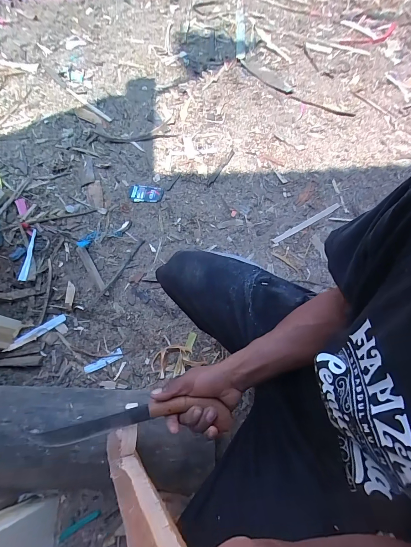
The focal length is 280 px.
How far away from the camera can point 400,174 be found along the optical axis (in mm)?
983

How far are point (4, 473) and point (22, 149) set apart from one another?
103.8 centimetres

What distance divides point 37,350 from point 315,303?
732mm

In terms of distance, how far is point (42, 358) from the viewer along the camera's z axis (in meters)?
0.748

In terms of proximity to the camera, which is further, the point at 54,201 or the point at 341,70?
the point at 341,70

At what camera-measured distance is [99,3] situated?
4.957 ft

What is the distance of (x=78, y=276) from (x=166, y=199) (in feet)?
1.249

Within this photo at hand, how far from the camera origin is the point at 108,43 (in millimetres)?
1324

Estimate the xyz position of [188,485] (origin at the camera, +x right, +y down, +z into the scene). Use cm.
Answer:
(-3.7, 46.8, 61.2)

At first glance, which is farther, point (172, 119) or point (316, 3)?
point (316, 3)

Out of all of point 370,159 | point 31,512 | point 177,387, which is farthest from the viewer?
point 370,159

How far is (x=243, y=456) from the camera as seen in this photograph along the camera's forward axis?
45.8 cm

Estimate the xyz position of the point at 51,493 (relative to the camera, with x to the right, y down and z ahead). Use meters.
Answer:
(-0.361, 0.516, 0.649)

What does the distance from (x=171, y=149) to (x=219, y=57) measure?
547 millimetres

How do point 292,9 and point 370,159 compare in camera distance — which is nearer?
point 370,159

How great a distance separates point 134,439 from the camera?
0.430 metres

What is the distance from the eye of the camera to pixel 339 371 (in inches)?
13.97

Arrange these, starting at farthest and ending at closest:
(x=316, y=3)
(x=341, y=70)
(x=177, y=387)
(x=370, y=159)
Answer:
(x=316, y=3), (x=341, y=70), (x=370, y=159), (x=177, y=387)

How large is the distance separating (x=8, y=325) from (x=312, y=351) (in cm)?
78.5

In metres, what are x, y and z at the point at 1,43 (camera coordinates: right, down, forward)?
(-1.048, -1.183, 1.422)

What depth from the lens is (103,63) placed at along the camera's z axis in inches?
49.84

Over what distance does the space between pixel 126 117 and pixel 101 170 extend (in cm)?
30.2

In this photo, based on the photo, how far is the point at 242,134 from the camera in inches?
42.35
